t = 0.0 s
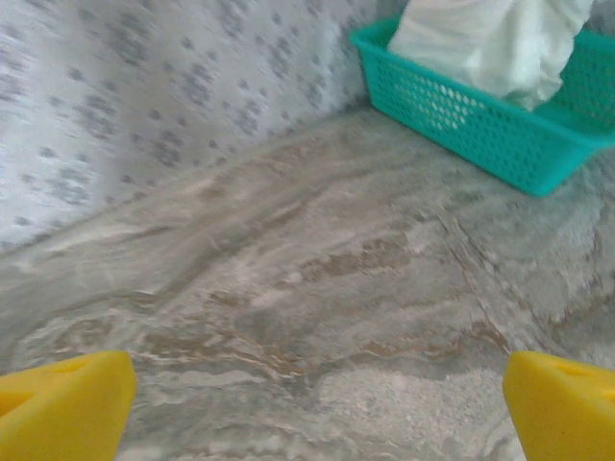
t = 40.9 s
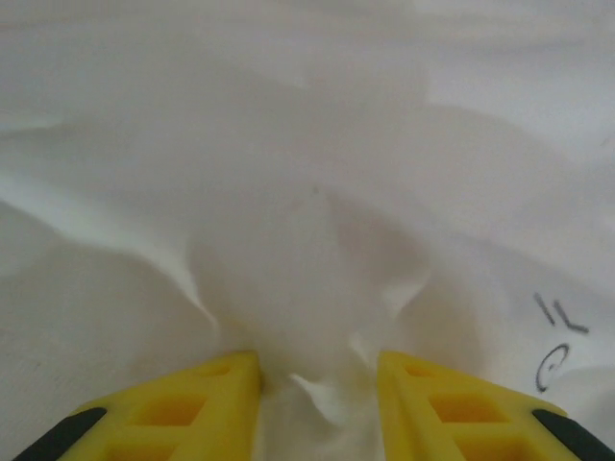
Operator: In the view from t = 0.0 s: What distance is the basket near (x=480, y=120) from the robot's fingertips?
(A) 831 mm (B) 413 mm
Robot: (B)
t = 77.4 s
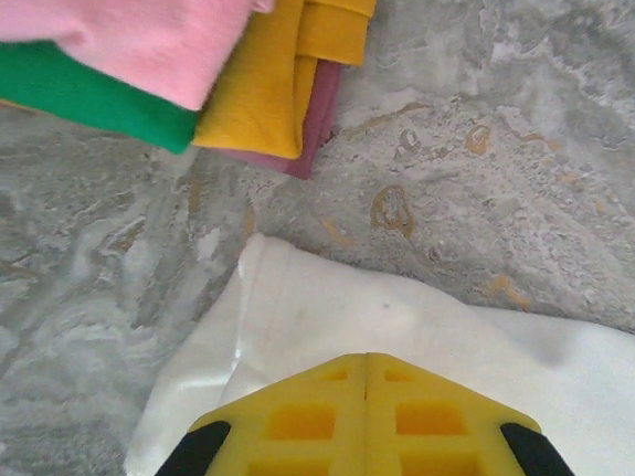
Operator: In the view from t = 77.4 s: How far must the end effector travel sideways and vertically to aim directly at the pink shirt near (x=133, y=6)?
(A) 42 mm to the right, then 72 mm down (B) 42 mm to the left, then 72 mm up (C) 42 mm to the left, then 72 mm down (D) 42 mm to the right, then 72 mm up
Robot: (B)
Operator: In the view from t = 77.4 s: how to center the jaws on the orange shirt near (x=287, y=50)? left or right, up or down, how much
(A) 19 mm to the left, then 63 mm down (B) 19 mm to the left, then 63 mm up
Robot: (B)
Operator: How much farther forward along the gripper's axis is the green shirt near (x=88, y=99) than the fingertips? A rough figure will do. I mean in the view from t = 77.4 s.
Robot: 29 mm
